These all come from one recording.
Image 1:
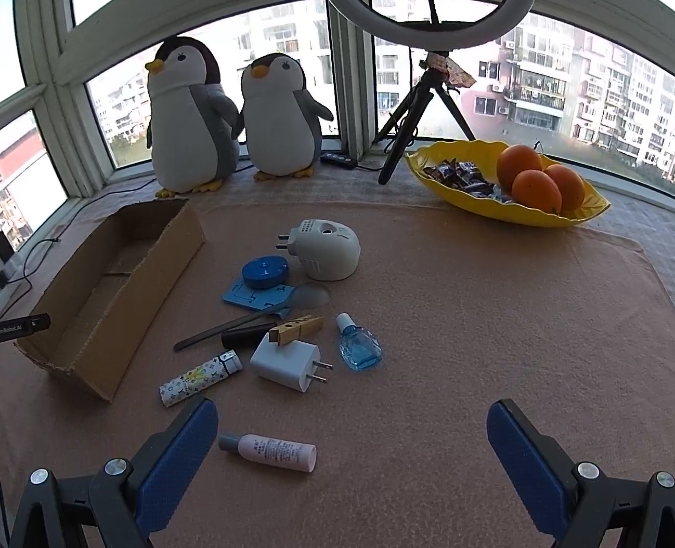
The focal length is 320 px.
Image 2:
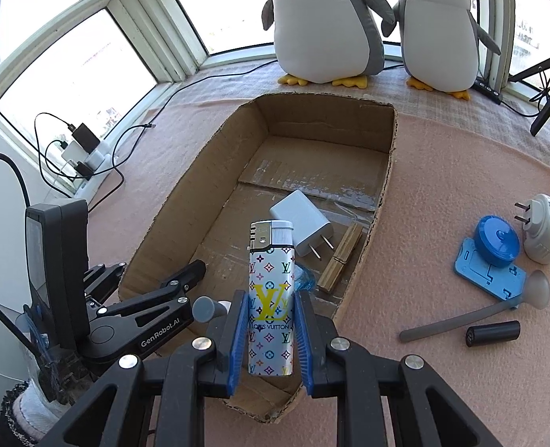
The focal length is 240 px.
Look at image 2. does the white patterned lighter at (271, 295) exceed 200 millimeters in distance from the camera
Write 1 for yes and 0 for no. 0
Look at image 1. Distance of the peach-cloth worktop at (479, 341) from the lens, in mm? 258 millimeters
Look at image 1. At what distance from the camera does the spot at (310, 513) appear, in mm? 170 millimeters
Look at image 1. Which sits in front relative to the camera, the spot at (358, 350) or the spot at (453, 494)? The spot at (453, 494)
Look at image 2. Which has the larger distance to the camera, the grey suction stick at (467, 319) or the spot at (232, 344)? The grey suction stick at (467, 319)
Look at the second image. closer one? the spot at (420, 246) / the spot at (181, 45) The spot at (420, 246)
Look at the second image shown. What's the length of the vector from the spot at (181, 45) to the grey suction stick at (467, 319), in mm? 747 millimeters
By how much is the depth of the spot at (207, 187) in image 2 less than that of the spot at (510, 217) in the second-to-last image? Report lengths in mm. 94 millimeters
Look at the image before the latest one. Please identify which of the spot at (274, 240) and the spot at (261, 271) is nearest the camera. The spot at (261, 271)
